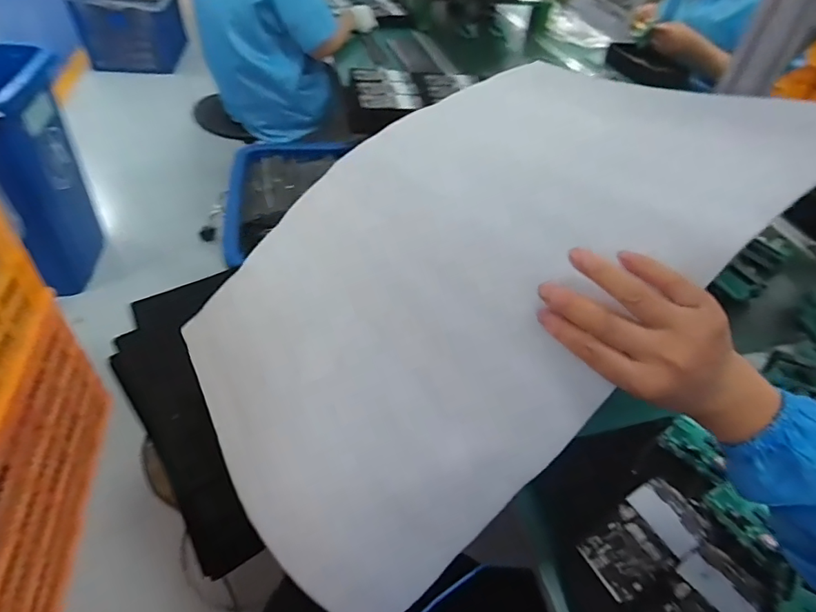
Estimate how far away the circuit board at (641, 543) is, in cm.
47.1
